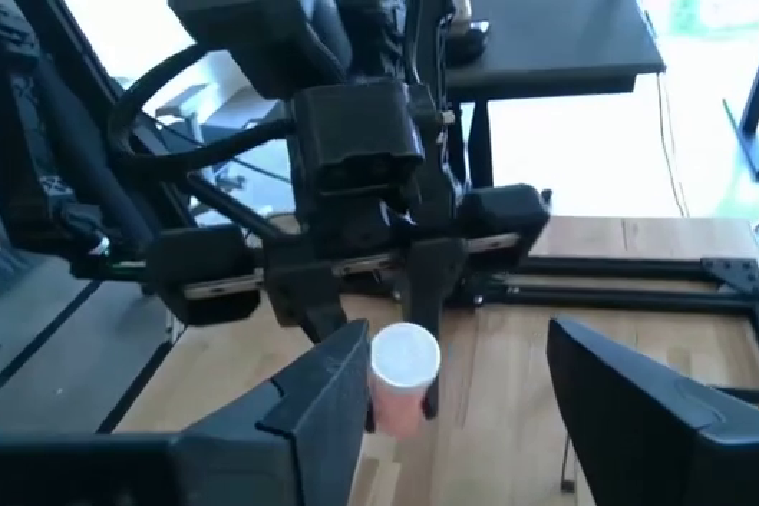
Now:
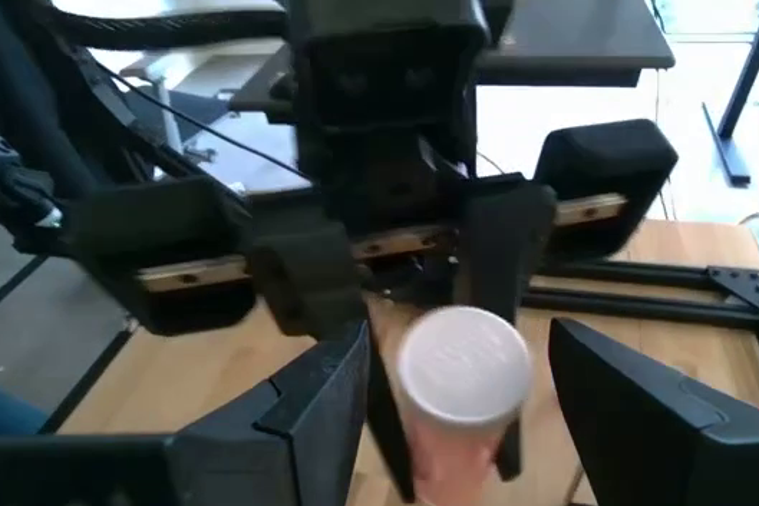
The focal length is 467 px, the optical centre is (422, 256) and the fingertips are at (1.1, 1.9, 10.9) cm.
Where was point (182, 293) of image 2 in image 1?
[211, 298]
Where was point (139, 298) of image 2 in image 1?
[182, 304]
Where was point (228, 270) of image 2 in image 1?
[245, 284]
